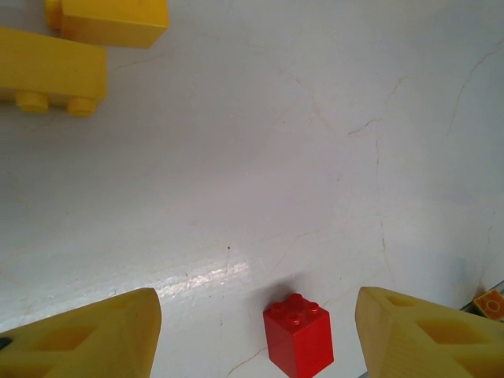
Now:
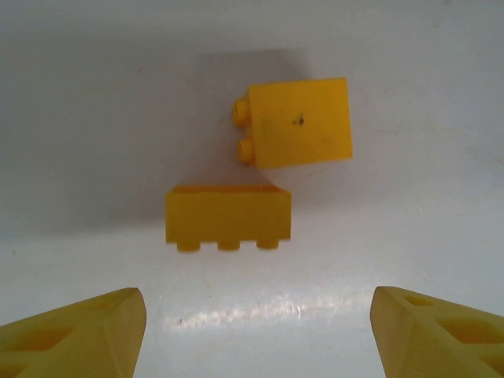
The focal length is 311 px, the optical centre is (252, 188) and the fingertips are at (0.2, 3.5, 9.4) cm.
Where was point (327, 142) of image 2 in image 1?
[143, 4]
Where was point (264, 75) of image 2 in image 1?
out of view
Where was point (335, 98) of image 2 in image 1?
out of view
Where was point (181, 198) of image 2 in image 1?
out of view
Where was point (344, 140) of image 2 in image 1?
[159, 6]
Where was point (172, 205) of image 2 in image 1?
out of view
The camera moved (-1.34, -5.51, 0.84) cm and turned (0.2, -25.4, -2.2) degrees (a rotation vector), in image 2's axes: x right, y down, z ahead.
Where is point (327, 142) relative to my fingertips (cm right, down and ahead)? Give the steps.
In image 1: (143, 4)
Lens distortion: small
Without the rotation = (143, 4) rotated by (-0.2, 25.4, 2.2) degrees = (292, 13)
Disparity in y = 13 - 142 = -129 px
Pixels from centre = 13 - 188 = -175 px
Depth = (focal length * move down - pixels from centre * move ahead) / disparity = (311 * (-5.51) - (-175) * 0.84) / (-129) = (-1713.61 - (-147)) / (-129) = -1566.61 / (-129) = 12.1 cm
Right of the camera = (x - centre x) * depth / focal length = (327 - 252) * 12.1 / 311 = 2.9 cm
Down from the camera = (y - centre y) * depth / focal length = (142 - 188) * 12.1 / 311 = -1.8 cm
From the fingertips = (right, down, depth) - fingertips = (2.9, -1.8, 12.1) - (0.2, 3.5, 9.4) = (2.7, -5.3, 2.7) cm
Would the fingertips close on that exact spot? no
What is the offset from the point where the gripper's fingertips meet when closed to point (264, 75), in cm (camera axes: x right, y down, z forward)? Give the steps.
In image 1: out of view, so can't triangulate
Depth: about 14.4 cm
Right of the camera = (x - centre x) * depth / focal length = (264 - 252) * 14.4 / 311 = 0.6 cm
Down from the camera = (y - centre y) * depth / focal length = (75 - 188) * 14.4 / 311 = -5.2 cm
From the fingertips = (right, down, depth) - fingertips = (0.6, -5.2, 14.4) - (0.2, 3.5, 9.4) = (0.4, -8.7, 5.0) cm
Would the fingertips close on that exact spot? no
